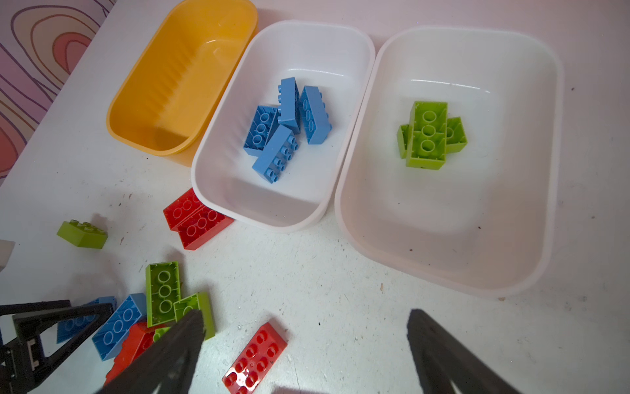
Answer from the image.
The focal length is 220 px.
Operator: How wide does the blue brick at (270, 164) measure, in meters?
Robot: approximately 0.034 meters
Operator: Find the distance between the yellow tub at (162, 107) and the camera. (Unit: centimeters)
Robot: approximately 37.0 centimeters
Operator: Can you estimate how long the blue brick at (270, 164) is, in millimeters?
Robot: approximately 64 millimeters
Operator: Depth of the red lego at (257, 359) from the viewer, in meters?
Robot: approximately 0.224 meters
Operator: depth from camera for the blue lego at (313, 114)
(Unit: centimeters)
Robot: approximately 27.0 centimeters
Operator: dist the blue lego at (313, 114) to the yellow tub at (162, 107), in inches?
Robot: approximately 10.6 inches
